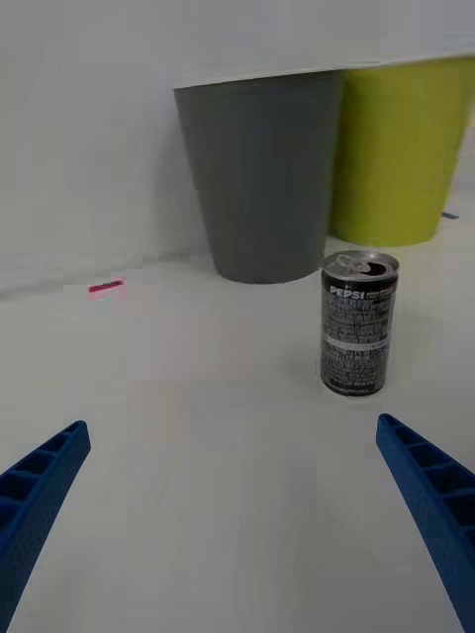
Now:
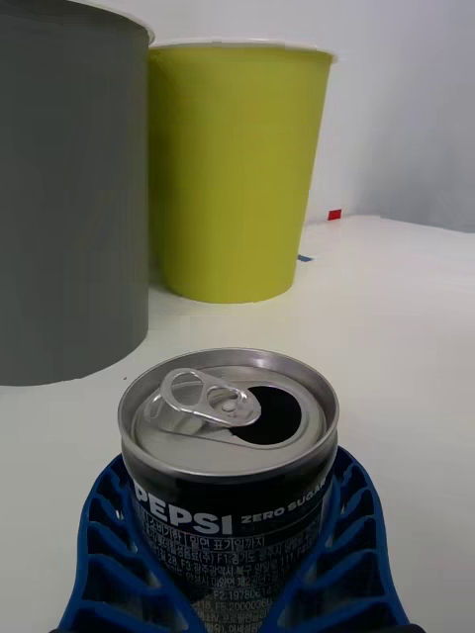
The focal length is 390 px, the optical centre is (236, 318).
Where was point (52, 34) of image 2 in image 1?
[298, 92]
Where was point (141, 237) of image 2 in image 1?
[326, 198]
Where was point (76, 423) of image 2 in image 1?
[286, 302]
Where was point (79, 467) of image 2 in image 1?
[292, 318]
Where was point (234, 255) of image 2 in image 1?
[387, 211]
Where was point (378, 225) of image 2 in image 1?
out of view
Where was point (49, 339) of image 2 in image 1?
[272, 257]
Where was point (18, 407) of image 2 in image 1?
[254, 293]
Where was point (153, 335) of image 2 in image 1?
hidden
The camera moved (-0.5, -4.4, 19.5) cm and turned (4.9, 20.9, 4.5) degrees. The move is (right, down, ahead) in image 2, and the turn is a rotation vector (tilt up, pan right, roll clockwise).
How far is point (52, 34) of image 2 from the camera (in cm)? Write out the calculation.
Match in image 1: (298, 92)
Lens distortion: small
Without the rotation = (298, 92) rotated by (-4.9, -20.9, -4.5) degrees = (138, 133)
Shift in y = 133 - 34 = 99 px
Pixels from centre = 133 - 318 = -185 px
Depth = (focal length * move down - pixels from centre * move ahead) / shift = (390 * (-4.4) - (-185) * 19.5) / 99 = (-1716 - (-3607.5)) / 99 = 1891.5 / 99 = 19.1 cm
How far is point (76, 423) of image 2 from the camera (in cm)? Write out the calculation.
Match in image 1: (286, 302)
Lens distortion: small
Without the rotation = (286, 302) rotated by (-4.9, -20.9, -4.5) degrees = (142, 338)
Shift in y = 338 - 423 = -85 px
Pixels from centre = 338 - 318 = 20 px
Depth = (focal length * move down - pixels from centre * move ahead) / shift = (390 * (-4.4) - 20 * 19.5) / (-85) = (-1716 - 390) / (-85) = -2106 / (-85) = 24.8 cm
